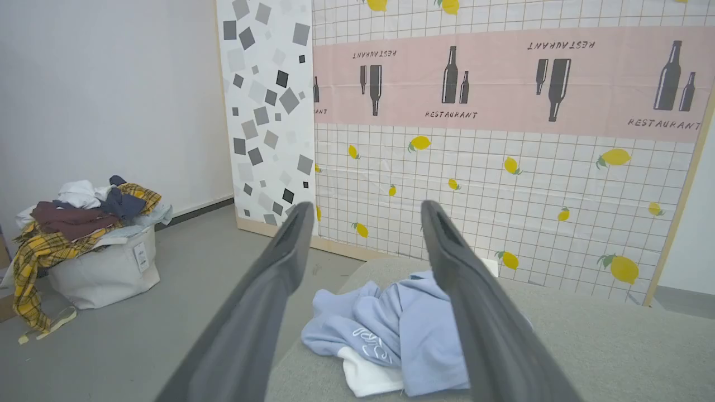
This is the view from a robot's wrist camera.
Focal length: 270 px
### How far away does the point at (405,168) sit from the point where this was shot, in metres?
About 1.046 metres.

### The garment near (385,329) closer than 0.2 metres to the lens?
nope

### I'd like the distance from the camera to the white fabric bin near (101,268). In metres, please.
Looks like 0.924 metres.

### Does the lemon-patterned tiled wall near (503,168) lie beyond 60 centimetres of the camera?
yep

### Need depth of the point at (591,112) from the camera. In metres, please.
Roughly 0.771 metres.

